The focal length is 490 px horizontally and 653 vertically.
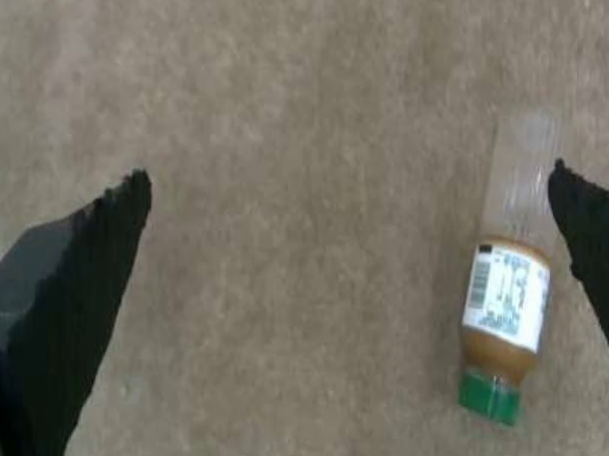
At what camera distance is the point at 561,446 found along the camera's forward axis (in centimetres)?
35.7

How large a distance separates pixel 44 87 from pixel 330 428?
40.7 cm

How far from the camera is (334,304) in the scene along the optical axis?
0.412 m

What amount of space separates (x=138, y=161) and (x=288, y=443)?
24.7 cm

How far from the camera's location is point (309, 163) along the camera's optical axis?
43.8cm

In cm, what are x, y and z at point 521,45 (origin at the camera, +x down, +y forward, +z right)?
(-11.9, 41.4, 18.9)

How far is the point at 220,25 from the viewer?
488mm

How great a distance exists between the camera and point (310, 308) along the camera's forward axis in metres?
0.416

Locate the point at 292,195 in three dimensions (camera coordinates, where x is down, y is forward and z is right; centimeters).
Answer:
(-2.2, 43.7, -1.0)

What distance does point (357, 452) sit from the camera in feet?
1.272

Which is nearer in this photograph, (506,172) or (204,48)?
(506,172)

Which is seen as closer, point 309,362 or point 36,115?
point 309,362

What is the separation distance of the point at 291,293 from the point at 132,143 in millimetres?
202

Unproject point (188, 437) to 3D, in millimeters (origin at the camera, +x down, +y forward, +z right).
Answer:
(132, 421, -98)

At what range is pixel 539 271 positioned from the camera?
334 mm

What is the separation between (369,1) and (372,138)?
0.106 m

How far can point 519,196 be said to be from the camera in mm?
389

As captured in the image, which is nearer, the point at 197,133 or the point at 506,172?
the point at 506,172

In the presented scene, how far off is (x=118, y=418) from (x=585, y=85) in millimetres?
453

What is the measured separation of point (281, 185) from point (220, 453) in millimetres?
178

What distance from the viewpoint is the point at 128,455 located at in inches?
16.93
